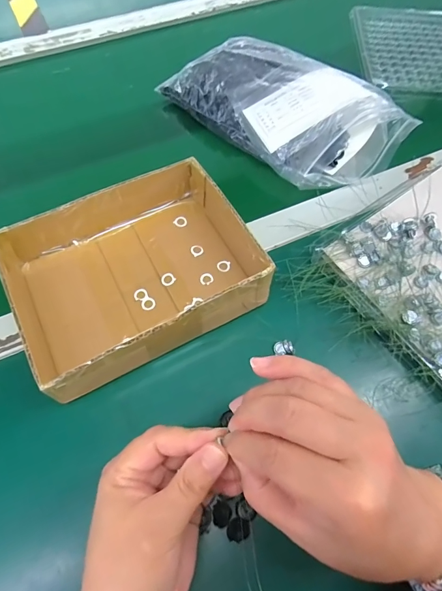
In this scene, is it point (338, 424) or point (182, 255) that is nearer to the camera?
point (338, 424)

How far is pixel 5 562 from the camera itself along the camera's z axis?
270mm

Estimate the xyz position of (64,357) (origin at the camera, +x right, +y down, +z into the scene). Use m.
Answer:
(-0.138, 0.055, 0.327)

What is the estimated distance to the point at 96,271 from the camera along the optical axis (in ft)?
1.20

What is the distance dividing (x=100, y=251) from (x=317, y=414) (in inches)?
11.18

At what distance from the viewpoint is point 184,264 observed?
1.223 feet

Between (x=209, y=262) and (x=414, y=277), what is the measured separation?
199mm

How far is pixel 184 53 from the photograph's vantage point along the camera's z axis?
54.4 cm

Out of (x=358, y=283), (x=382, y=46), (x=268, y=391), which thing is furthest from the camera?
(x=382, y=46)

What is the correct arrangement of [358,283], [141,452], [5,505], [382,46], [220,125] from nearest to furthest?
[141,452]
[5,505]
[358,283]
[220,125]
[382,46]

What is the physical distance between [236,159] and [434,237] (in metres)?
0.26

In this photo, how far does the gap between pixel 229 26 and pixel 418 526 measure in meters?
0.70

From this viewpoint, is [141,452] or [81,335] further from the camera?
[81,335]

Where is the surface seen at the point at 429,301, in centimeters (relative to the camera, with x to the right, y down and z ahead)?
(19.1, 0.5, 34.0)

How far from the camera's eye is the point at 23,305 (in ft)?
1.13

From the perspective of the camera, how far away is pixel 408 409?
1.067 ft

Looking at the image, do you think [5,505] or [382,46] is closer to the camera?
[5,505]

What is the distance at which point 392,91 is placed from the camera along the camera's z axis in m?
0.51

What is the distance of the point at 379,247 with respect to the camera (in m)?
0.36

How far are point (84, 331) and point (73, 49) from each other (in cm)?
47.4

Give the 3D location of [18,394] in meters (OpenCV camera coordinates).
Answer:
(-0.176, 0.086, 0.321)

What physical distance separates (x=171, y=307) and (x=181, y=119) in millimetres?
302

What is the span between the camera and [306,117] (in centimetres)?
42.7
